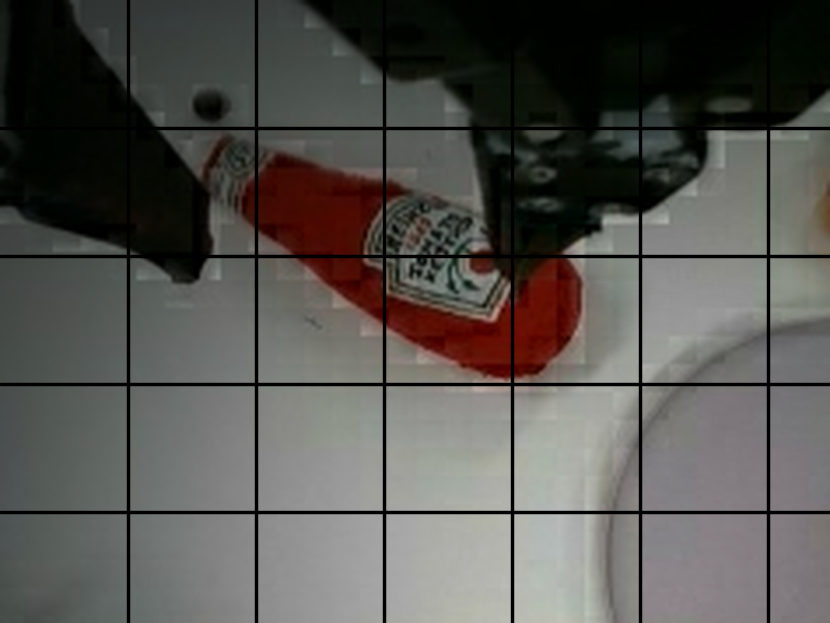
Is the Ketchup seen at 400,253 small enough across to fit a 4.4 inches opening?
yes
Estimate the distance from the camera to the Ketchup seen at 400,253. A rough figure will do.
Around 20 inches.
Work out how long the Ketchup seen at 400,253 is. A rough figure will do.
Around 8 inches, longest side.
